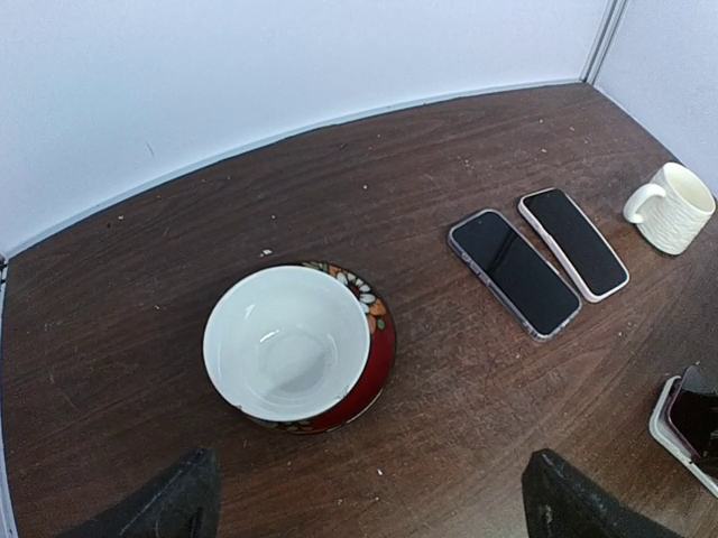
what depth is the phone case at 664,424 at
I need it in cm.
27.1 centimetres
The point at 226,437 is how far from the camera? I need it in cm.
27.7 centimetres
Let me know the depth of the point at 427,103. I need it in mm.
546 millimetres
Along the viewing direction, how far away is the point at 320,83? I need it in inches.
18.5 inches
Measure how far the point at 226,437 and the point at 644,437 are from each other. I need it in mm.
385 millimetres
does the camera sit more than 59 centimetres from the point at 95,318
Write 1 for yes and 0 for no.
0
